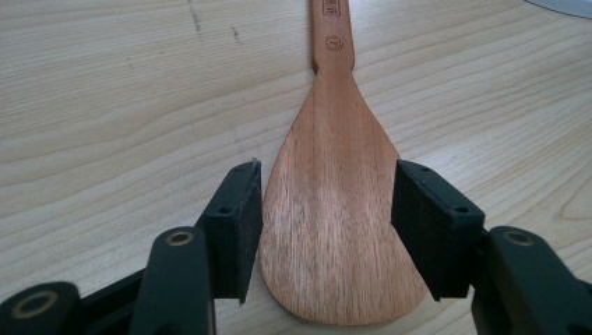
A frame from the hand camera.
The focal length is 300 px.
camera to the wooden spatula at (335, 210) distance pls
135 millimeters.
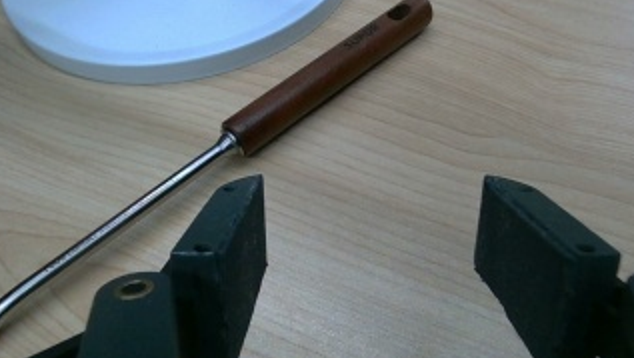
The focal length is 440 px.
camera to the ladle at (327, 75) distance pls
194 millimeters.
